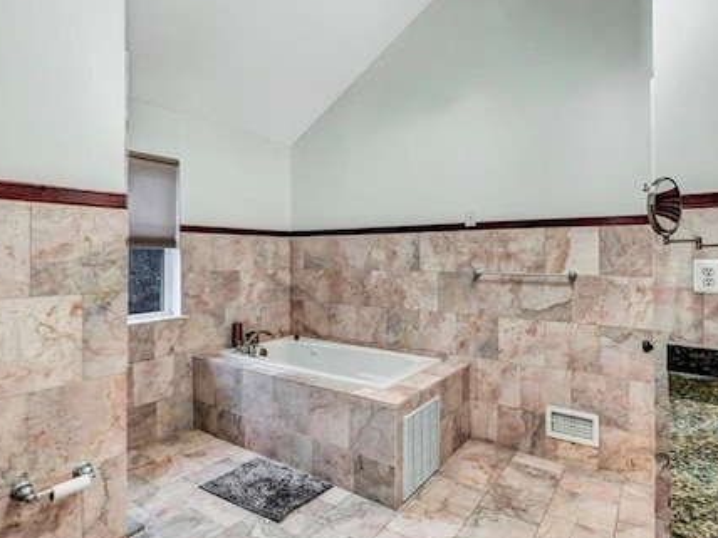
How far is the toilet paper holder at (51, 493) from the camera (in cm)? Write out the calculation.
Edge pixels: (9, 494), (96, 477)
Real size ~ 24.5 cm
Size in the image = sqrt((96 - 9)**2 + (494 - 477)**2) = 89 px
Focal length ~ 430 px
Depth = focal length * real size / size in the image = 430 * 24.5 / 89 = 118.4 cm
